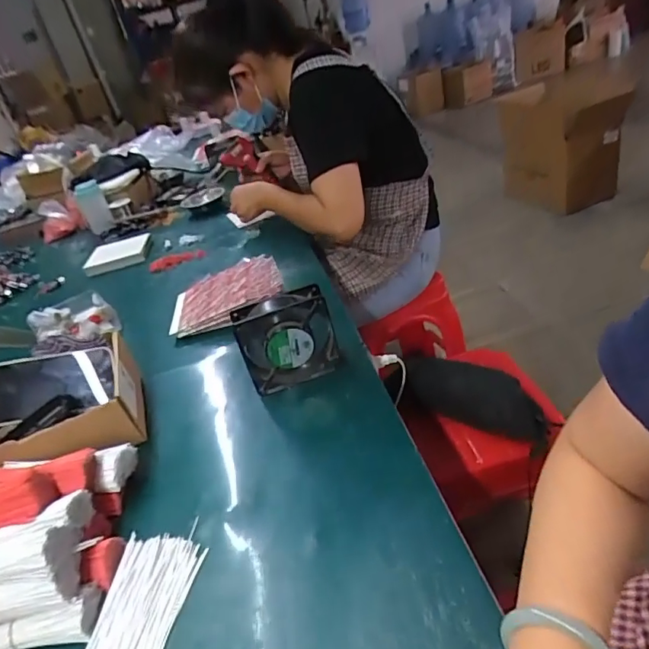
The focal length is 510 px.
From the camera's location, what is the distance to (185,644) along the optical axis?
430 millimetres

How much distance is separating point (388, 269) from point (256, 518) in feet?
2.509

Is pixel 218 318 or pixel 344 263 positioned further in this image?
pixel 344 263

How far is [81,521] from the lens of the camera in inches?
19.98

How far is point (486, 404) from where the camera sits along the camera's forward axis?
79.9cm

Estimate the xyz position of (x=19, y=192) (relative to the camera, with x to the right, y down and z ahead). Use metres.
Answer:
(-0.989, -0.429, 1.641)

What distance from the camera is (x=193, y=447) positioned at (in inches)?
27.13

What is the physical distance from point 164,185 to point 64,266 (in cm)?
40.8

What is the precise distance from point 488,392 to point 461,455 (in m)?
0.108

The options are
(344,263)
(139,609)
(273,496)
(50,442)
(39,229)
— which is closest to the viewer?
(139,609)

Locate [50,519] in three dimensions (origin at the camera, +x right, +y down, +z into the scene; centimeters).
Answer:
(-25.7, 18.3, 47.5)

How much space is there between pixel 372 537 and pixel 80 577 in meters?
0.275

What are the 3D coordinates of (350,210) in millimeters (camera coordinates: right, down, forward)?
(56, -252, 1119)

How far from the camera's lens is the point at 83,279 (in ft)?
3.684

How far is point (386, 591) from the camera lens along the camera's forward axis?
0.425m

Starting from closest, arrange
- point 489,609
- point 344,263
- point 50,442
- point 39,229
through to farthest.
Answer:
point 489,609 < point 50,442 < point 344,263 < point 39,229

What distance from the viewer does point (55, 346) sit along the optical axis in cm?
66.1

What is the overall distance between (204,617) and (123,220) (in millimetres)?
1181

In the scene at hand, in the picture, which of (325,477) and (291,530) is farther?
(325,477)

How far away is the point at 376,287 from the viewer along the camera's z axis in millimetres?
1166

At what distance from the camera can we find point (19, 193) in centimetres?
164.1

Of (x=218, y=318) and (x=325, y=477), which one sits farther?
(x=218, y=318)

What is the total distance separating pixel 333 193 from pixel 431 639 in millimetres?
845
